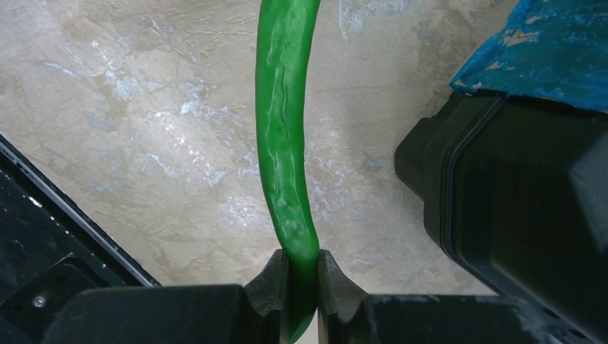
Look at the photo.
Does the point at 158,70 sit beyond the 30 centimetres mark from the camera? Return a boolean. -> false
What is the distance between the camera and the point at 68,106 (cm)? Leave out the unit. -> 21.1
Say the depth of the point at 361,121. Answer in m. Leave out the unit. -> 0.242
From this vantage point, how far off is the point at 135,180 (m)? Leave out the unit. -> 0.232
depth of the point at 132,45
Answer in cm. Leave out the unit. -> 20.5
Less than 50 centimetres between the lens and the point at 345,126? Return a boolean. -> true
